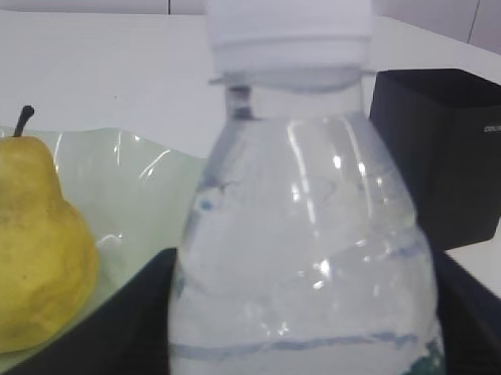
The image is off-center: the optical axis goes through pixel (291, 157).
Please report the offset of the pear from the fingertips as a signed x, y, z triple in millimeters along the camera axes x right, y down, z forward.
(-110, 3, 81)
